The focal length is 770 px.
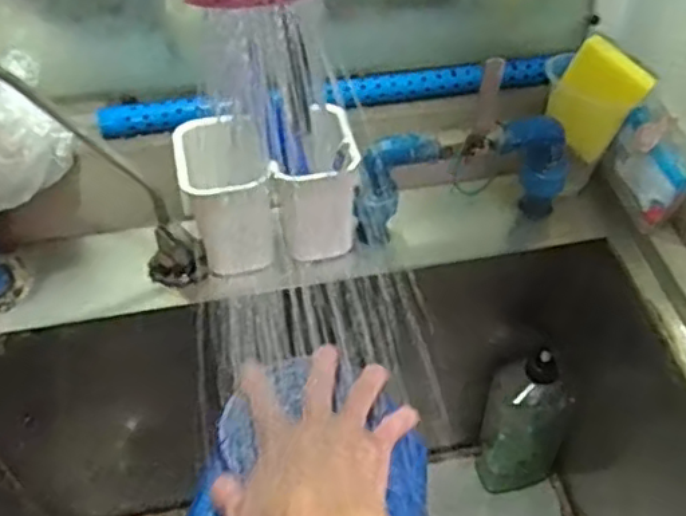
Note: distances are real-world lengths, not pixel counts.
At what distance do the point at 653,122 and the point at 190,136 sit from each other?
0.417 m

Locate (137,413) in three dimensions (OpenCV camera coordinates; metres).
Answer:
(-0.278, 0.212, 1.091)

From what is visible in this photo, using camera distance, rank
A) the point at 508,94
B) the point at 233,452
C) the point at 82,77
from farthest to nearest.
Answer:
the point at 508,94
the point at 82,77
the point at 233,452

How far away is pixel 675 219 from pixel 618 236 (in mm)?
56

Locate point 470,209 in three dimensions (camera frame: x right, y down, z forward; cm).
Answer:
(12.7, -4.8, 75.8)

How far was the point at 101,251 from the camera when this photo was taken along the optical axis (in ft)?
2.457

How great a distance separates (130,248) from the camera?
74.0 cm

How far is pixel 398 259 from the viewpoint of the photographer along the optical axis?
0.732 metres

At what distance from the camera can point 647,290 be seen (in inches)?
27.07

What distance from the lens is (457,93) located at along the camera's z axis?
2.458ft

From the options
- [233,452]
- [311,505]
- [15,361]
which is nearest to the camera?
[311,505]

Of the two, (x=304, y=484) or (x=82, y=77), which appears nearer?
(x=304, y=484)

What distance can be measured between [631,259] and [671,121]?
0.134 metres

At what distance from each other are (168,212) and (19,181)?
0.396ft

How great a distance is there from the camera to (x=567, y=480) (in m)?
1.001

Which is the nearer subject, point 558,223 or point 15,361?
point 558,223

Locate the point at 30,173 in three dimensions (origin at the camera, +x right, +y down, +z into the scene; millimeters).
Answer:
(-258, -70, 669)

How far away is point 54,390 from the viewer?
1.043 m

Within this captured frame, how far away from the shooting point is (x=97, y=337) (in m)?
1.062

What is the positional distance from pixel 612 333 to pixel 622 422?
0.831 ft

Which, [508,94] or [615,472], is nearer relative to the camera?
[508,94]

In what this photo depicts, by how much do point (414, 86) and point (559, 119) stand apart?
5.69 inches

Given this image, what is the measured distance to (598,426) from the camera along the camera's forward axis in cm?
100.2
